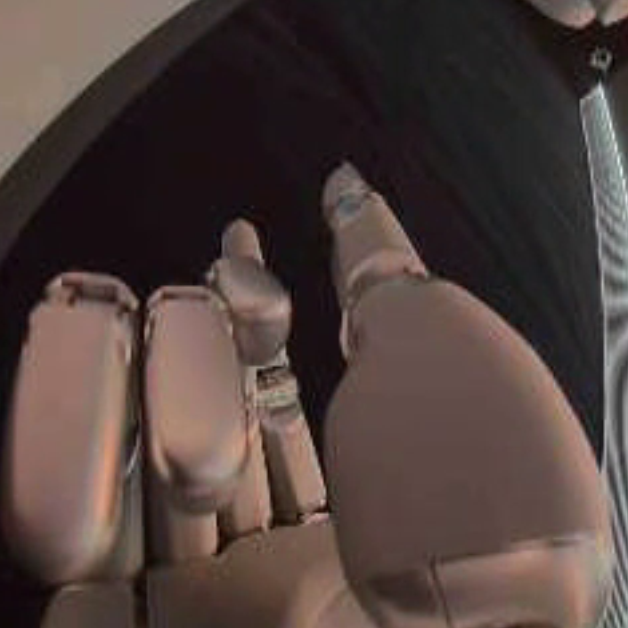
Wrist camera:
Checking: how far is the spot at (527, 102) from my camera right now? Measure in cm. 151.6 centimeters
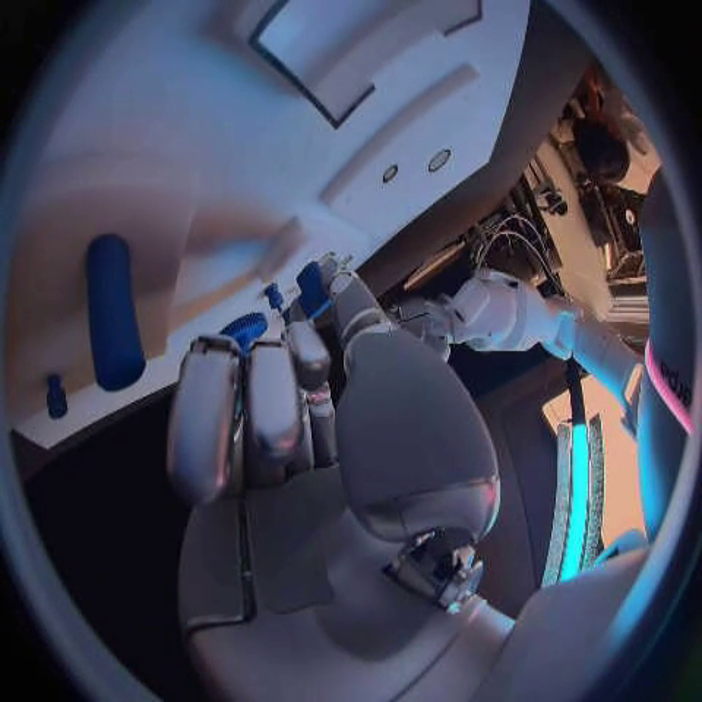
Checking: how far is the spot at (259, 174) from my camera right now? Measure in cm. 7.0 centimeters
